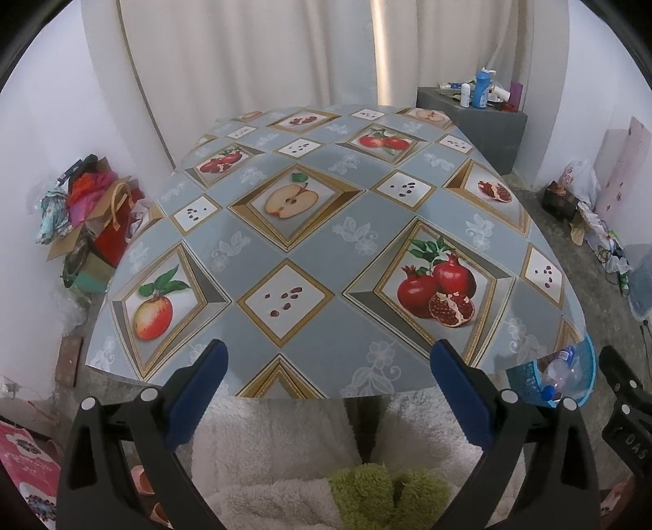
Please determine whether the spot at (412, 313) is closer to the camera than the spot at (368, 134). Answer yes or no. Yes
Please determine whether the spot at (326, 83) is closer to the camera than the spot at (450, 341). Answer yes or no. No
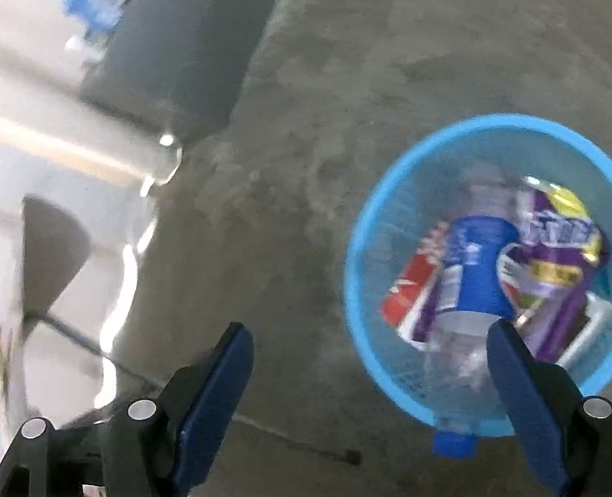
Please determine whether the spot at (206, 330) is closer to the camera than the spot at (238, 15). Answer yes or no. Yes
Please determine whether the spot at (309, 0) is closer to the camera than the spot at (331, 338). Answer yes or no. No
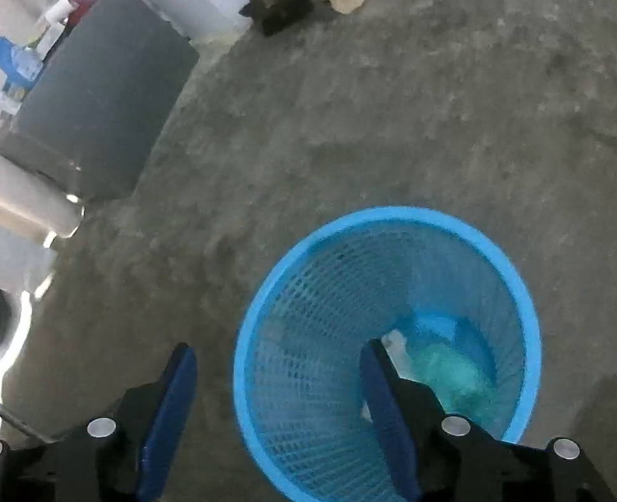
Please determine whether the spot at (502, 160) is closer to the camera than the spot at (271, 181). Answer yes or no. Yes
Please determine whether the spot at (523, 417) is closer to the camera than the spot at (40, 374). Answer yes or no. Yes
